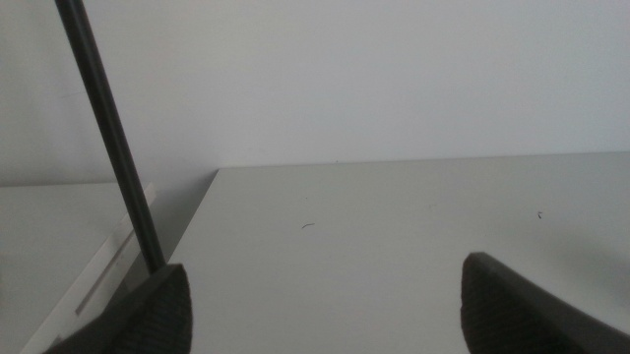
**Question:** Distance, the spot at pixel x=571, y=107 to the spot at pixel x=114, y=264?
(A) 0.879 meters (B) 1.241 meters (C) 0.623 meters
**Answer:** (C) 0.623 meters

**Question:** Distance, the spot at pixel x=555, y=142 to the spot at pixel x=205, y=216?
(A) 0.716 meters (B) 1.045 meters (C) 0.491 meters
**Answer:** (C) 0.491 meters

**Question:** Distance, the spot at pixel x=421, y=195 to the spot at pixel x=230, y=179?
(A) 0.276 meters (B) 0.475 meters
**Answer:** (A) 0.276 meters

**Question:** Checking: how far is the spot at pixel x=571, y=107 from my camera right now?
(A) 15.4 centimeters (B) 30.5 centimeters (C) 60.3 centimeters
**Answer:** (C) 60.3 centimeters

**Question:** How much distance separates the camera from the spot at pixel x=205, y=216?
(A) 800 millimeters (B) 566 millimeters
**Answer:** (B) 566 millimeters

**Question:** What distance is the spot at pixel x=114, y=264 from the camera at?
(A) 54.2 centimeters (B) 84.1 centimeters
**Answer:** (A) 54.2 centimeters

